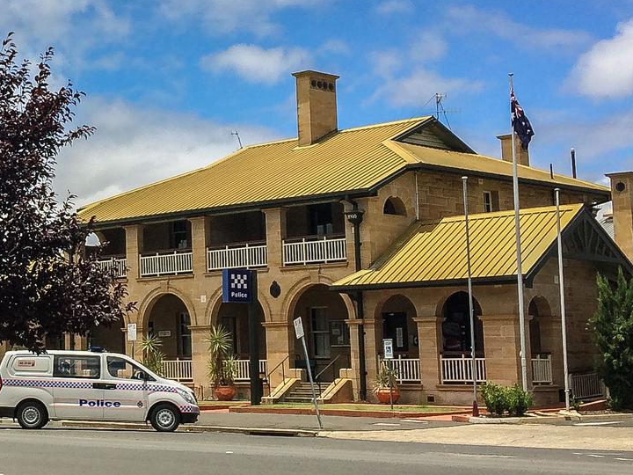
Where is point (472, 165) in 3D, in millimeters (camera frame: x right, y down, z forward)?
(5437, -2498, 40162)

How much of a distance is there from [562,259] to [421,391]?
215 inches

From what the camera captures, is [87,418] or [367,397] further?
[367,397]

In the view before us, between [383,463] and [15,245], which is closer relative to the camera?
[15,245]

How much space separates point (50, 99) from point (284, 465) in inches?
376

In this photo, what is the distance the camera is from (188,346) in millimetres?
43008

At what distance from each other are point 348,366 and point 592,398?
27.5 ft

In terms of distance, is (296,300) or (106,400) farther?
(296,300)

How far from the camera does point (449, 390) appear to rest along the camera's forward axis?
32.3 metres

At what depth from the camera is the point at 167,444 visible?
2244cm

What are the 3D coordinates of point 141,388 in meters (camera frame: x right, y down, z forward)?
(-4.12, 3.54, 26.89)

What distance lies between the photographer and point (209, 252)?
3886 centimetres

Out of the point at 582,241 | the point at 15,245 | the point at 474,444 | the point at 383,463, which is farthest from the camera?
the point at 582,241

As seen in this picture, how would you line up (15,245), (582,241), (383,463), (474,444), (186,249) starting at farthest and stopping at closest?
(186,249) → (582,241) → (474,444) → (383,463) → (15,245)

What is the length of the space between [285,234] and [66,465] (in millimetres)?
19525

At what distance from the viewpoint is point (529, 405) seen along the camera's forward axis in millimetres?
29404

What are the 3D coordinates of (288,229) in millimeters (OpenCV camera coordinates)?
(-945, -285, 39144)

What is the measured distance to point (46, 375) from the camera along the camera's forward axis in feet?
88.9

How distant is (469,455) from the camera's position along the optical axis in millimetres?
20052

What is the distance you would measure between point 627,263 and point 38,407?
19.0 meters

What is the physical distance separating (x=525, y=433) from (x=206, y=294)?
1629 centimetres

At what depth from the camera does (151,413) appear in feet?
88.4

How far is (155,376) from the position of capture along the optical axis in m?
27.0
